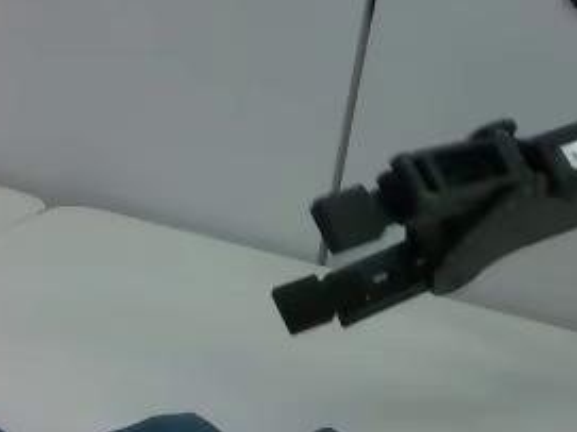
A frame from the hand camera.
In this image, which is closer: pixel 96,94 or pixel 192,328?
pixel 192,328
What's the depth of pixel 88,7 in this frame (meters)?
approx. 0.856 meters
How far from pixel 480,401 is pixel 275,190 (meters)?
approx. 0.236 meters
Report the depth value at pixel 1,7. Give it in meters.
approx. 0.872 meters
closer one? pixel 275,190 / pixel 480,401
pixel 480,401
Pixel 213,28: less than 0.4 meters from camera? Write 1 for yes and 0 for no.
0
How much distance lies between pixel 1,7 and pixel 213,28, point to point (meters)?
approx. 0.152 meters
